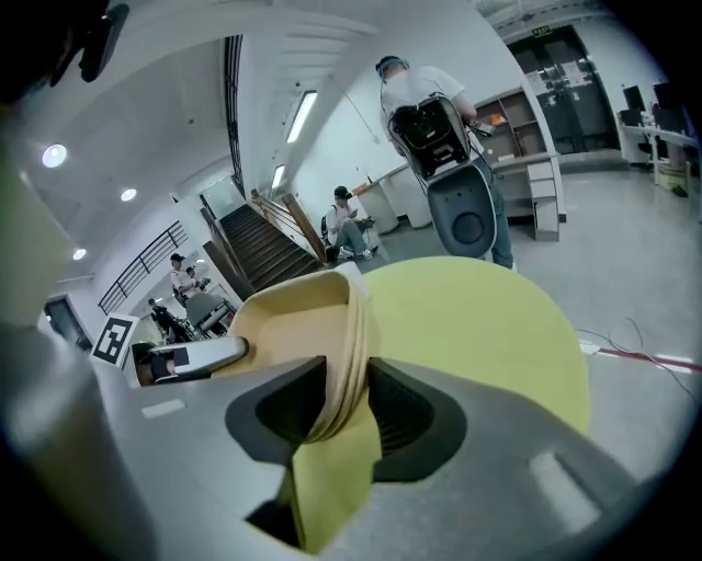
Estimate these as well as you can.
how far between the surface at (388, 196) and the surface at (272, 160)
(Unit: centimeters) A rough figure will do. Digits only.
268

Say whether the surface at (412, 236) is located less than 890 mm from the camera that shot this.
no

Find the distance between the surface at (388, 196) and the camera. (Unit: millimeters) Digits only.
2189

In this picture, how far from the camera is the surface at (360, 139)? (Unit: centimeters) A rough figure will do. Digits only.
193

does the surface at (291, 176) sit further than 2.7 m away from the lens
yes

